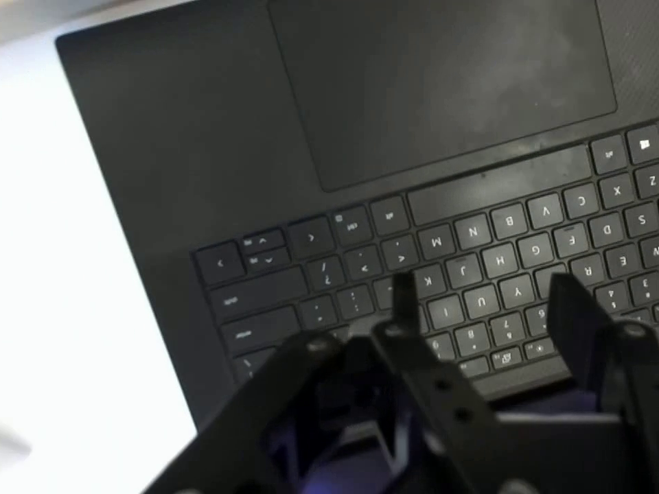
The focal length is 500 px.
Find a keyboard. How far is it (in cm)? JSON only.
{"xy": [631, 210], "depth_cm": 25.3}
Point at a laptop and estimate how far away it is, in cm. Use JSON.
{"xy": [491, 145], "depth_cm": 24.4}
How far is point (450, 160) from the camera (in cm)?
24.3
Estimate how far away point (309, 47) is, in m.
0.231
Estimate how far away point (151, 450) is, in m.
0.256
